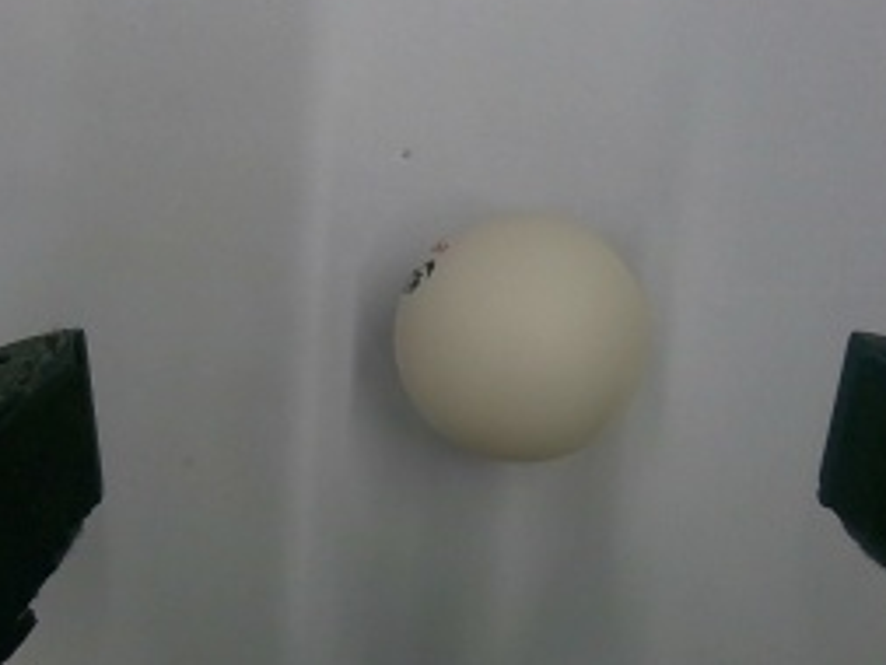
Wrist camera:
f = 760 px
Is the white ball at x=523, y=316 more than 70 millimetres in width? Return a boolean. false
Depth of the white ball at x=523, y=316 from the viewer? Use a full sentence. From the viewpoint of this photo, the white ball at x=523, y=316 is 4 inches away.
